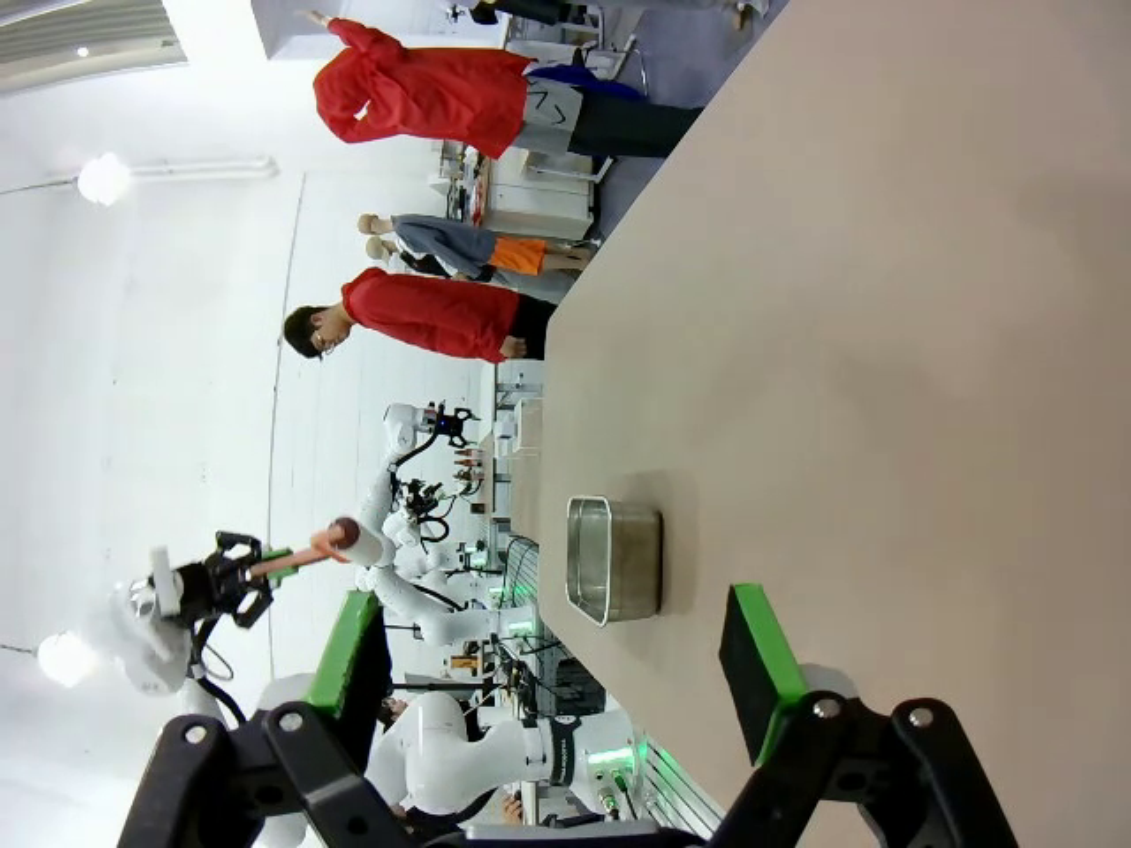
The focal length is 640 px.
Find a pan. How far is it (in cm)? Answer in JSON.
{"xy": [612, 562], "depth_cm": 57.3}
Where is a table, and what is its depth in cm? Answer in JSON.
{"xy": [849, 354], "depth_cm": 33.7}
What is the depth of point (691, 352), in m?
0.56
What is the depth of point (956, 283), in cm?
25.3
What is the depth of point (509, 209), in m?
3.84
